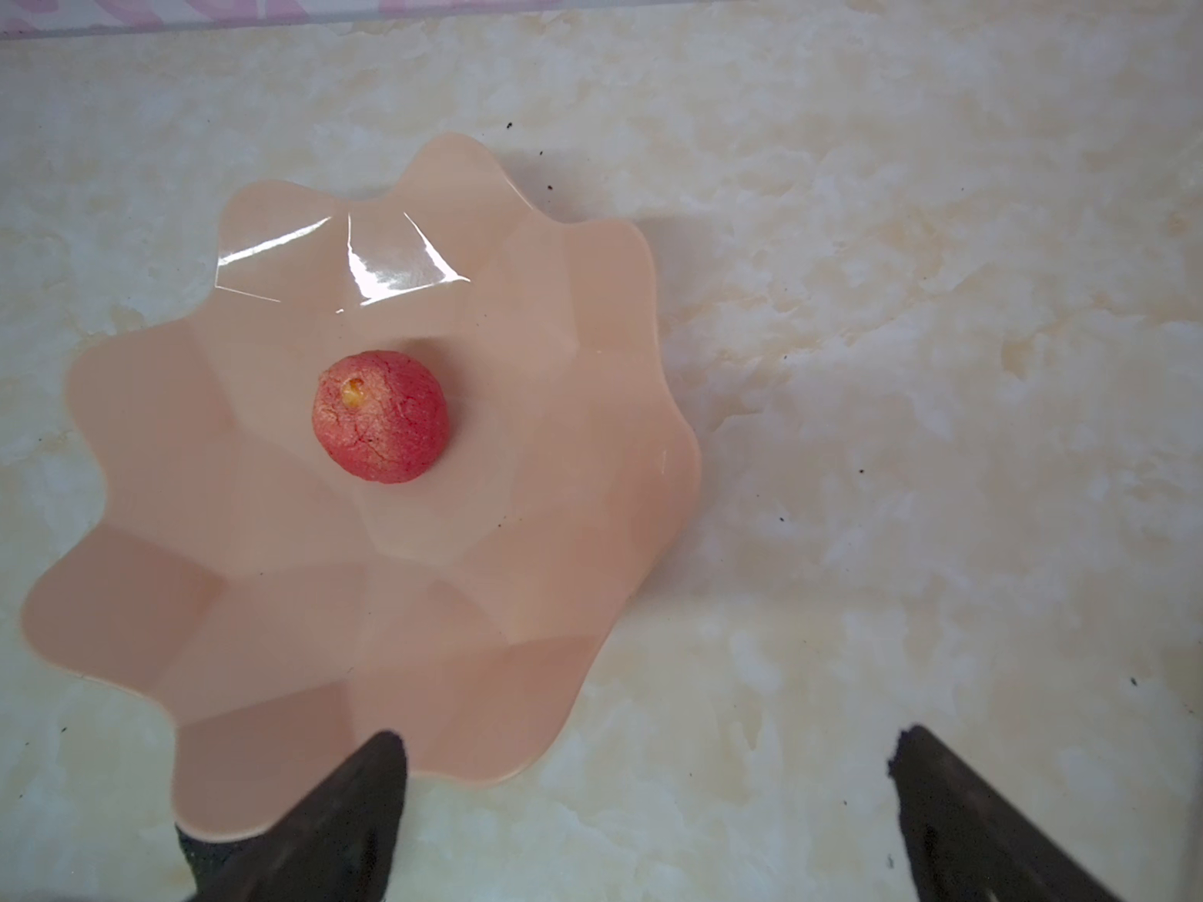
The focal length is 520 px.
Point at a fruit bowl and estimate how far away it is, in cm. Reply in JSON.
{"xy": [313, 605], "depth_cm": 22.0}
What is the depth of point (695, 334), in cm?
26.6
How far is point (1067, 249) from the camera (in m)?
0.265
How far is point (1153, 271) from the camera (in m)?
0.258
